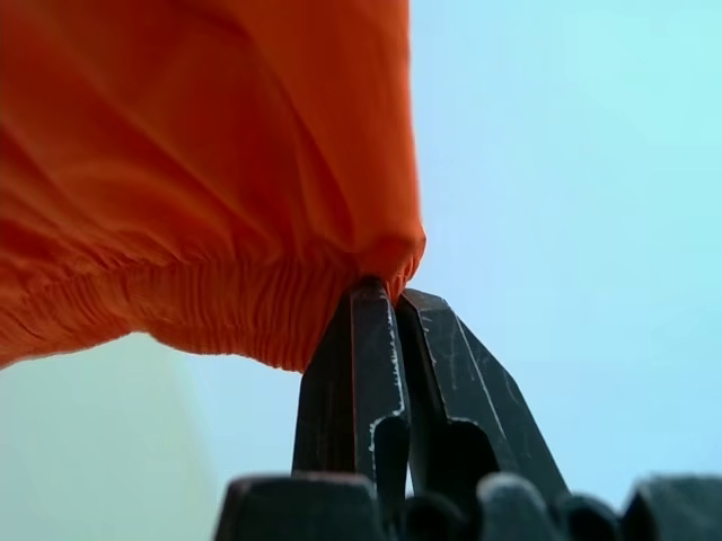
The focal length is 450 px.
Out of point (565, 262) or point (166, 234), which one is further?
point (565, 262)

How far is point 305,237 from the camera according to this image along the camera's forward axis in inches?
3.92

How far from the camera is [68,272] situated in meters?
0.125

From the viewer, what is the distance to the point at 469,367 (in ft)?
0.224

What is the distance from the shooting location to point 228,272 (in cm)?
11.1

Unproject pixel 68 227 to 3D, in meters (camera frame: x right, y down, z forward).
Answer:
(-0.076, -0.010, 0.114)

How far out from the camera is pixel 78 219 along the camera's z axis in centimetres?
11.2

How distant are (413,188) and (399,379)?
3.8cm

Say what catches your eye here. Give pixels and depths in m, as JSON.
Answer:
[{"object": "gathered waistband", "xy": [225, 304], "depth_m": 0.112}]

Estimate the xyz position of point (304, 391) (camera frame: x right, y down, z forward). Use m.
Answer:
(-0.008, 0.019, 0.067)

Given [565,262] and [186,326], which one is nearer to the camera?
[186,326]

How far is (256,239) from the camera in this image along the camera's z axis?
10.6 cm

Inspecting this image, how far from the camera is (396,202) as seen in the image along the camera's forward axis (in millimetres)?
85

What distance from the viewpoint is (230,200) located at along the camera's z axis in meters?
0.103

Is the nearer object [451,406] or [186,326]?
[451,406]

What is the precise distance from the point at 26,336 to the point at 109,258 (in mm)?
47

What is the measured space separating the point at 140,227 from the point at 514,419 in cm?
9.5

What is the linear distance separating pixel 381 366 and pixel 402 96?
46 millimetres
